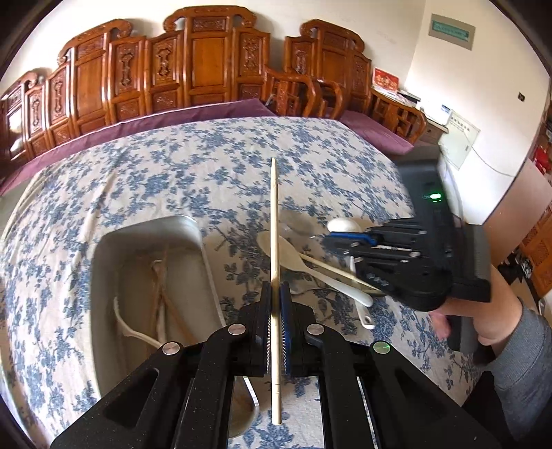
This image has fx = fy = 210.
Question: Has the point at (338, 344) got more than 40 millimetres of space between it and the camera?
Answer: yes

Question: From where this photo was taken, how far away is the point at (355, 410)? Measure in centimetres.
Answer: approx. 3.7 centimetres

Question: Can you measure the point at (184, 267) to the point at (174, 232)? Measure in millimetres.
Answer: approx. 41 millimetres

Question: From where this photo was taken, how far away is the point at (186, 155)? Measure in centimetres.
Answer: approx. 38.1 centimetres

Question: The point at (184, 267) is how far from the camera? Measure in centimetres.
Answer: approx. 22.3 centimetres

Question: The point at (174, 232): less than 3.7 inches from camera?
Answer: no

